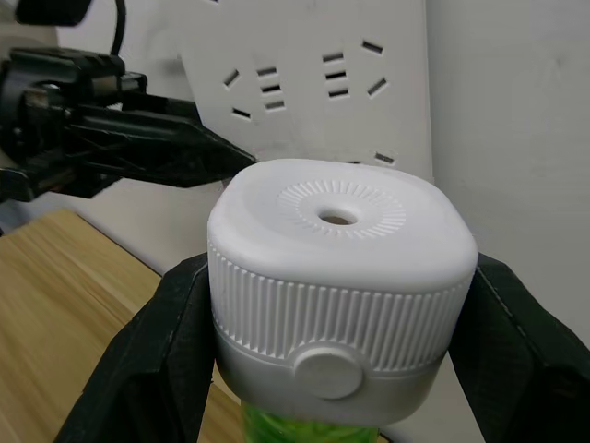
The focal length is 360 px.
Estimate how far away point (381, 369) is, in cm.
6.9
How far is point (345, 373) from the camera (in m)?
0.067
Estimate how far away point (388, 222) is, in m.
0.080
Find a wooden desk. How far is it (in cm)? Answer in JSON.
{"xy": [55, 304], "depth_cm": 44.1}
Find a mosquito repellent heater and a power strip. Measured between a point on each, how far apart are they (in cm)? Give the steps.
Mosquito repellent heater: at (340, 278), depth ~ 6.2 cm
Power strip: at (313, 74), depth ~ 13.2 cm
Difference across the image ~ 6.4 cm
Depth difference = 13.2 - 6.2 = 7.0 cm
Straight-line distance = sqrt(difference across the image**2 + depth difference**2) = sqrt(6.4**2 + 7.0**2) = 9.5 cm
